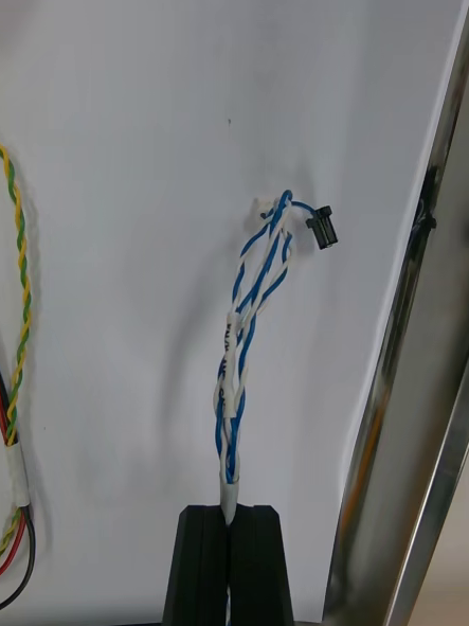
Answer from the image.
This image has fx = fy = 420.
Of the pair the point at (204,115) and the point at (77,385), the one farther out is the point at (77,385).
Of the point at (306,497) and the point at (398,141), the one sitting further away is the point at (306,497).
The picture puts the point at (208,119) at a depth of 11.4 cm.
